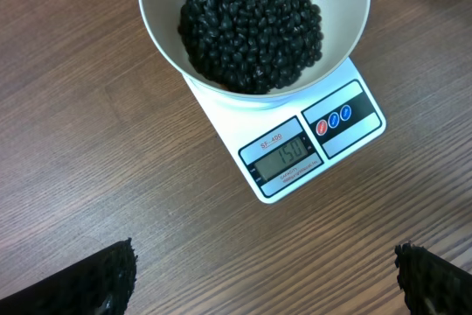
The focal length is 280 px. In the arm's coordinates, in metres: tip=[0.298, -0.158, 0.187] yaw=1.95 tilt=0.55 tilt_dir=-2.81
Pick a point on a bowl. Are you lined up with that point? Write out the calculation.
Bowl: pixel (343, 13)
Spot straight below the gripper: (266, 209)
Gap right in the image ≈ 0.063 m
Gap up in the image ≈ 0.169 m
Image right, in the arm's axes = (cos(yaw), sin(yaw)) = (cos(1.95), sin(1.95)) = (-0.370, 0.929)
Image up, in the arm's axes = (-sin(yaw), cos(yaw)) = (-0.929, -0.370)
Move = gap right × image right + gap up × image up = 0.063 × (-0.370, 0.929) + 0.169 × (-0.929, -0.370) = (-0.180, -0.004) m
Goal = tip + move = (0.298, -0.158) + (-0.180, -0.004) = (0.118, -0.162) m
Length of the move = √((-0.180)² + (-0.004)²) = 0.180 m
Lined up (within 0.02 m)? 0.180 ≥ 0.02, so no
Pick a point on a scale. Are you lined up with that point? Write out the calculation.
Scale: pixel (287, 140)
Spot straight below the gripper: (266, 209)
Gap right in the image ≈ 0.019 m
Gap up in the image ≈ 0.069 m
Image right, in the arm's axes = (cos(yaw), sin(yaw)) = (cos(1.95), sin(1.95)) = (-0.370, 0.929)
Image up, in the arm's axes = (-sin(yaw), cos(yaw)) = (-0.929, -0.370)
Move = gap right × image right + gap up × image up = 0.019 × (-0.370, 0.929) + 0.069 × (-0.929, -0.370) = (-0.071, -0.008) m
Goal = tip + move = (0.298, -0.158) + (-0.071, -0.008) = (0.227, -0.166) m
Length of the move = √((-0.071)² + (-0.008)²) = 0.071 m
Lined up (within 0.02 m)? 0.071 ≥ 0.02, so no
